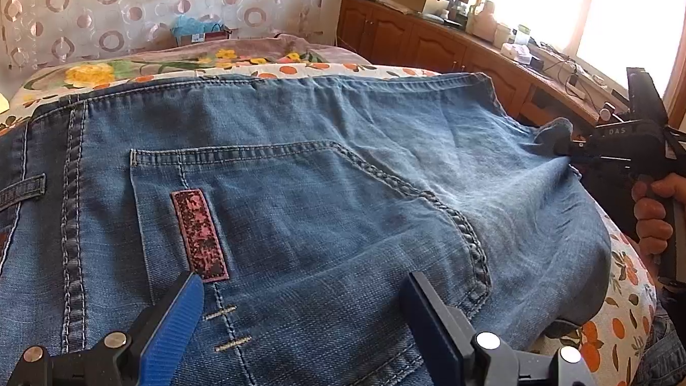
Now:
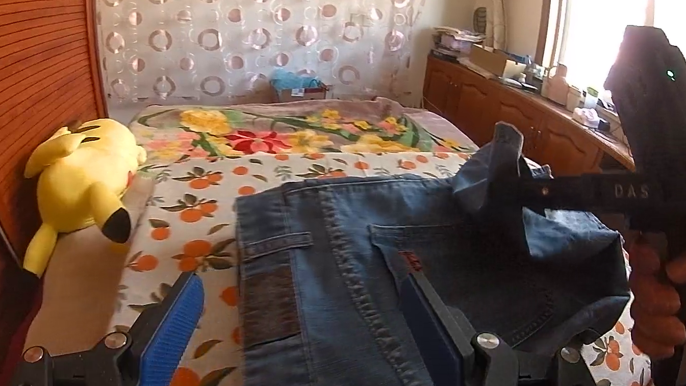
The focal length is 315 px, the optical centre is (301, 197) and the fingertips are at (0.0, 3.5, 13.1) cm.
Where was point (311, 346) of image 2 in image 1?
out of view
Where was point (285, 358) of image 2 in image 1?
out of view
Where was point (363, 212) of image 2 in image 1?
[131, 133]
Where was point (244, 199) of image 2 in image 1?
out of view
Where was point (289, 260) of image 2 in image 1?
[14, 220]
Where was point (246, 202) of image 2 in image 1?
out of view
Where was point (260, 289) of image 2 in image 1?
out of view
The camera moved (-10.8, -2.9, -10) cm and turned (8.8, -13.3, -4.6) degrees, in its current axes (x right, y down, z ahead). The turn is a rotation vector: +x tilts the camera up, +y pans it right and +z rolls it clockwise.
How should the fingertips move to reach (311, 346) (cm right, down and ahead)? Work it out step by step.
Match in image 1: out of view, so can't triangulate
Depth by eye ≈ 17.4 cm
Right of the camera ≈ 0.7 cm
Down from the camera ≈ 8.9 cm
Offset = (right, down, depth) - fingertips = (0.7, 8.9, 17.4) - (0.0, 3.5, 13.1) = (0.7, 5.4, 4.3) cm
Between the fingers? no
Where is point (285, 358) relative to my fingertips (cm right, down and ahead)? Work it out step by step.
Match in image 1: out of view, so can't triangulate
Depth by eye ≈ 16.7 cm
Right of the camera ≈ -0.9 cm
Down from the camera ≈ 9.4 cm
Offset = (right, down, depth) - fingertips = (-0.9, 9.4, 16.7) - (0.0, 3.5, 13.1) = (-0.9, 5.9, 3.6) cm
Between the fingers? no
